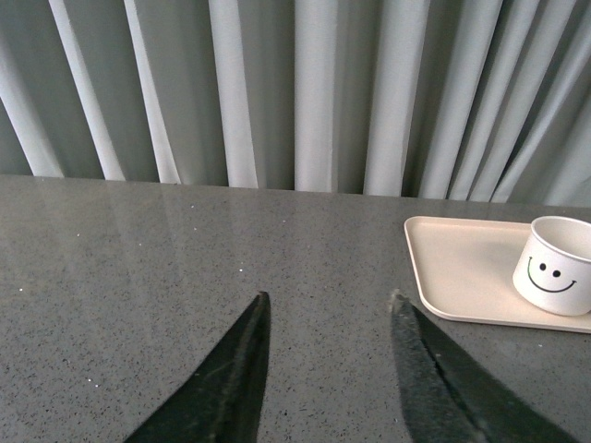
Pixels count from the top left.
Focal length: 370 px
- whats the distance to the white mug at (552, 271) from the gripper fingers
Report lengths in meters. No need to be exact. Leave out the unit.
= 0.41
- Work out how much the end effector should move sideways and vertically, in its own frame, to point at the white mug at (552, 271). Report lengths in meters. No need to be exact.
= right: 0.27, down: 0.17
